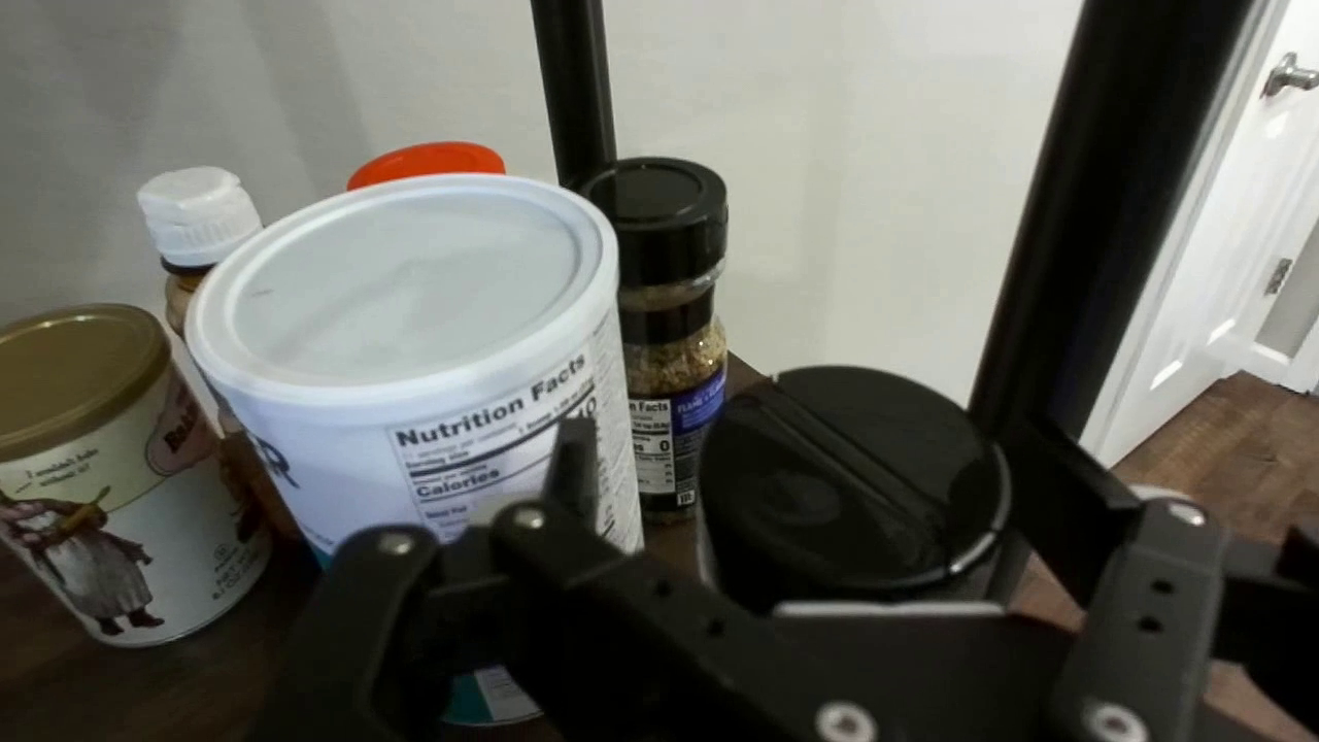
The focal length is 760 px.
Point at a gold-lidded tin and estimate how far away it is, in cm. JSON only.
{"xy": [126, 524], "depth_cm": 23.6}
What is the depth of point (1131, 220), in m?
0.157
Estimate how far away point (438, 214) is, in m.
0.214
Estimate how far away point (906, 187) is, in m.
0.774
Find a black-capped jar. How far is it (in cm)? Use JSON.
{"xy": [662, 197], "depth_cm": 23.3}
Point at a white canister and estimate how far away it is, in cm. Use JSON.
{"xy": [405, 321], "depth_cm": 17.4}
